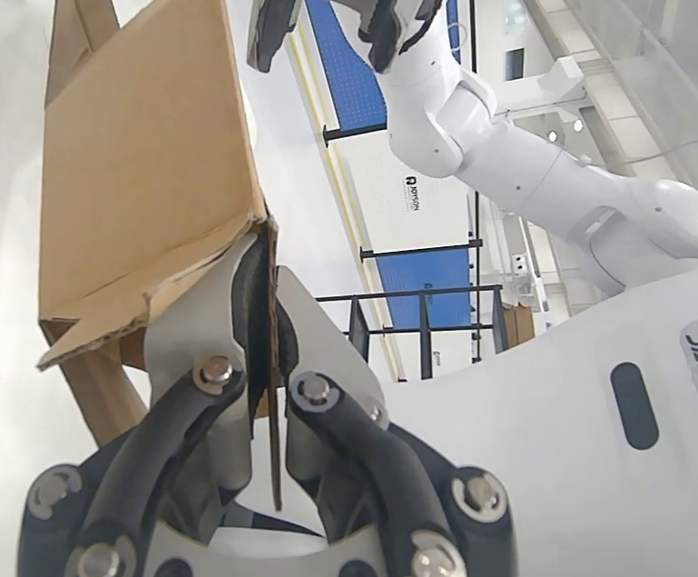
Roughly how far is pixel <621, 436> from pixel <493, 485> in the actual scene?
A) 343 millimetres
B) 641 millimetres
A
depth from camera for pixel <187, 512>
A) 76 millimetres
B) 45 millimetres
A
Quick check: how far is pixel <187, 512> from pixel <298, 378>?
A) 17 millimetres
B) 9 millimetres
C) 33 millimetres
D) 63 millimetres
C
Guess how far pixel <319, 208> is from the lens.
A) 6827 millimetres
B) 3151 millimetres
B
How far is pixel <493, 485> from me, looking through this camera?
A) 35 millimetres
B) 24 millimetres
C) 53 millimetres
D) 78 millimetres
D
